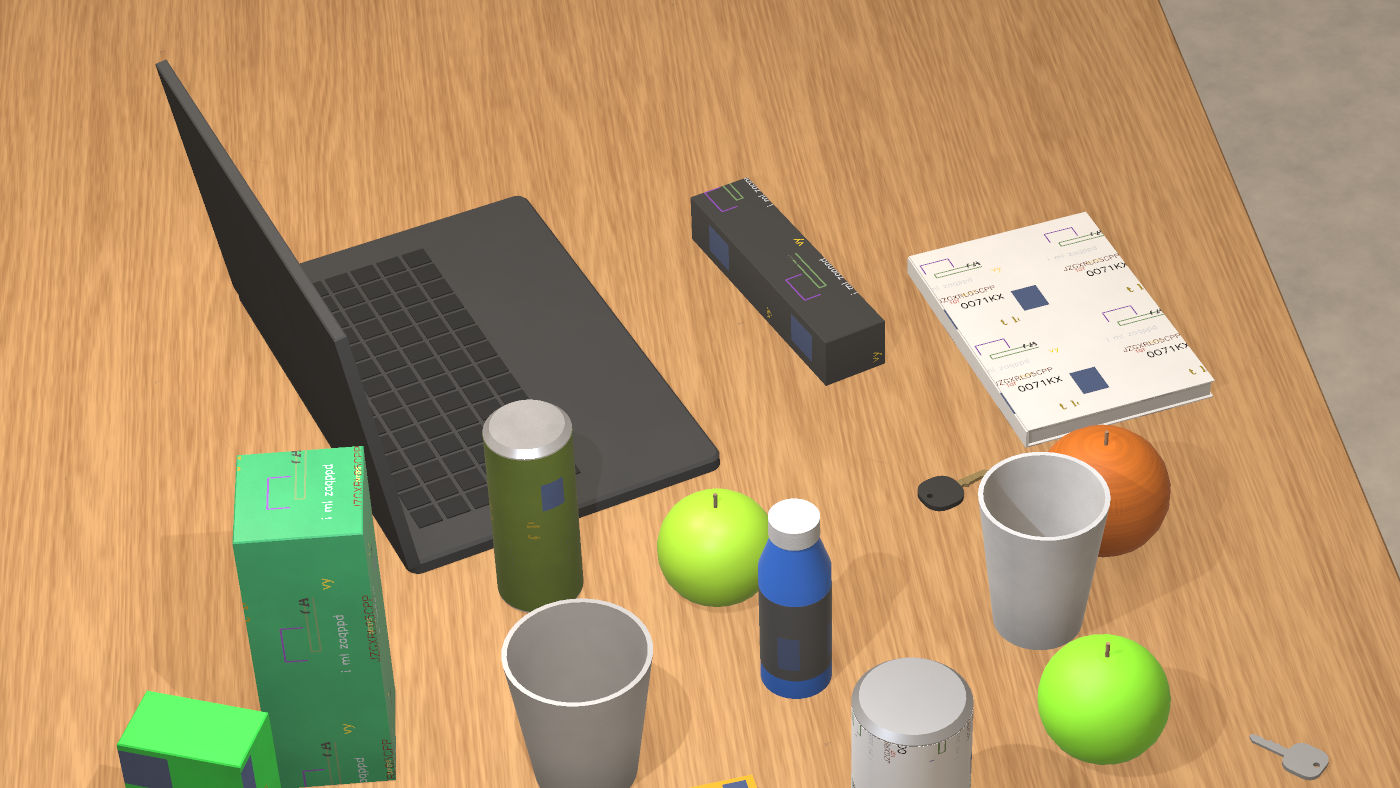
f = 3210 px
From where the picture was taken, the laptop at <446, 354> is about 2.13 m away.
A straight line from the laptop at <446, 354> to the book at <1058, 328> would be 0.41 m long.
The range from the camera to the key at <1297, 757> is 1.85 m.
The range from the camera to the book at <1058, 328> is 2.13 m.
Measured from the camera, the box at <788, 281> is 2.14 m away.
The camera's distance to the spot at <545, 254> comes out to 2.21 m.
Looking at the spot at <1288, 226> and the spot at <921, 666>, the camera sits closer to the spot at <921, 666>.
The spot at <583, 319> lies at roughly 2.16 m from the camera.
